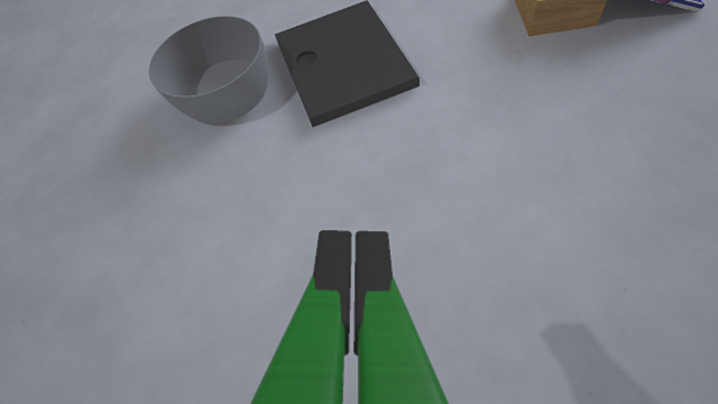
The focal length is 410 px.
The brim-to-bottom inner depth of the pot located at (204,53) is 0.043 meters.
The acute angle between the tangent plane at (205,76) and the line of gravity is 89°.
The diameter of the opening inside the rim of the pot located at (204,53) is 0.102 meters.
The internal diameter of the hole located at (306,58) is 0.021 meters.
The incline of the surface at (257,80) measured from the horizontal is 80°.
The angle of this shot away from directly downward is 32°.
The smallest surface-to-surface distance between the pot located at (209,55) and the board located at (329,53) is 0.017 meters.
